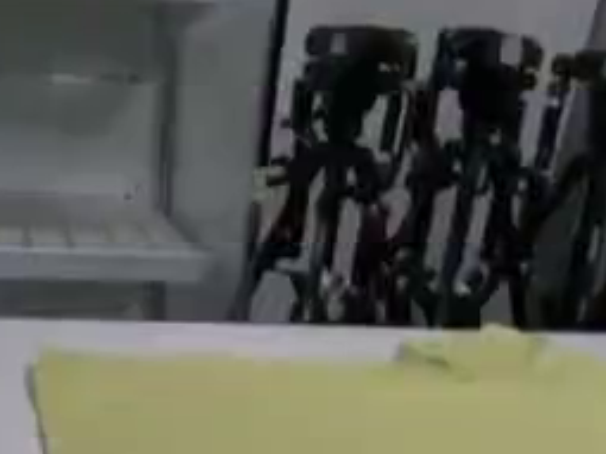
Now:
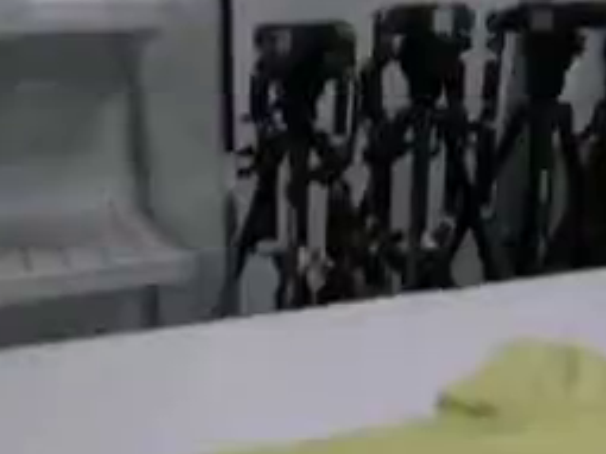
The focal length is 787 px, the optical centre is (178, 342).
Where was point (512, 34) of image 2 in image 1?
[577, 82]
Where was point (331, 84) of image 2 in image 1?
[383, 99]
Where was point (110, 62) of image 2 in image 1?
[151, 41]
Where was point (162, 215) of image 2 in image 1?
[180, 216]
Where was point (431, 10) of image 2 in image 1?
[500, 39]
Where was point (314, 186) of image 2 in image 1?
[349, 205]
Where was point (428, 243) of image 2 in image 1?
[461, 287]
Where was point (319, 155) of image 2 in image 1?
[358, 173]
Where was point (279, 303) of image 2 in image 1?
[294, 321]
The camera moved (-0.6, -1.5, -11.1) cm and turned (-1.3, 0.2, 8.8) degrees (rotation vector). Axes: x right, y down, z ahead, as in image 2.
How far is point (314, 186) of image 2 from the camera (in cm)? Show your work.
Same point in image 1: (349, 205)
Lens distortion: small
Corrected for the turn = (349, 205) rotated by (1.3, -0.2, -8.8) degrees = (322, 162)
Shift in y = 162 − 186 = -24 px
Pixels from centre = 162 − 342 = -180 px
Depth = (focal length × move down − pixels from centre × move ahead) / shift = (787 × (-1.5) − (-180) × (-11.1)) / (-24) = (-1180.5 − 1998) / (-24) = -3178.5 / (-24) = 132.4 cm
